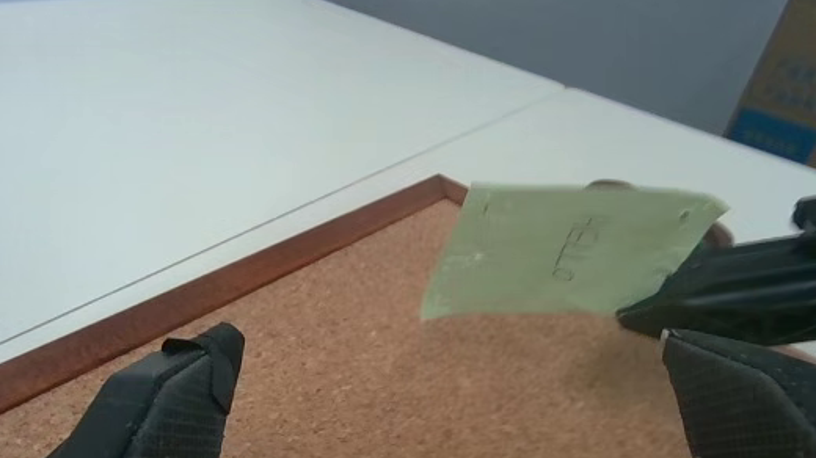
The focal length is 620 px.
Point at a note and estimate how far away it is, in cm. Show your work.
Pixel: (575, 247)
Opposite edges: (443, 250), (692, 250)
Size in the image = 692 - 443 = 249 px
True size ~ 7.4 cm
Distance from the camera = focal length * true size / size in the image = 620 * 7.4 / 249 = 18.4 cm
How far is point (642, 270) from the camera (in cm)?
18.4
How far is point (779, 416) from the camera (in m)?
0.072
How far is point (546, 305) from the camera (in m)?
0.194
